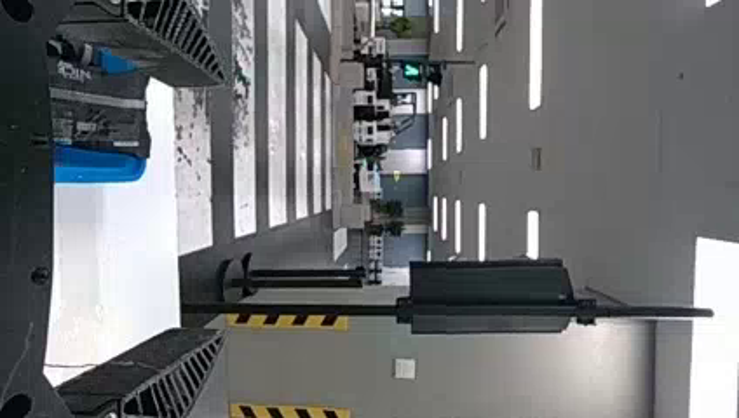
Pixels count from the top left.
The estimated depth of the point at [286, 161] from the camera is 382 cm.
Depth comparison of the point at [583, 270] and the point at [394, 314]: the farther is the point at [583, 270].
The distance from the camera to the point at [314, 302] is 263 cm.
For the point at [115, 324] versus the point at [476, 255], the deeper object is the point at [476, 255].
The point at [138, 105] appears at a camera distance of 38 cm.
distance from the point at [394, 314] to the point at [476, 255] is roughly 544 cm
